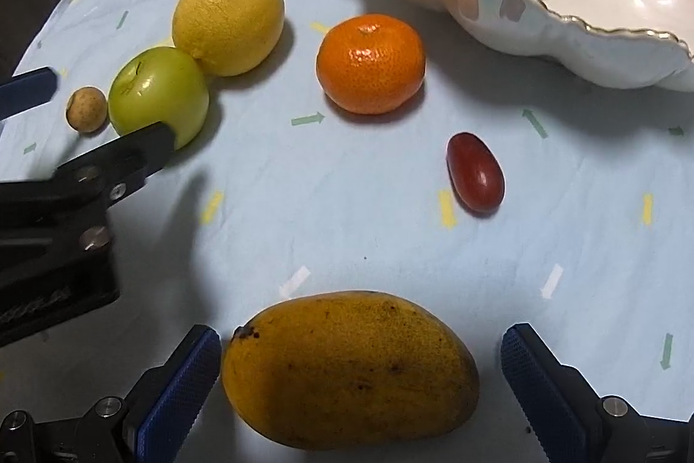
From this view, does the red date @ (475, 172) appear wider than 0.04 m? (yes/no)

no

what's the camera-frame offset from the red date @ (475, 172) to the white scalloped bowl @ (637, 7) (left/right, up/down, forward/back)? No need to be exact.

0.15 m right, 0.13 m up and 0.04 m forward

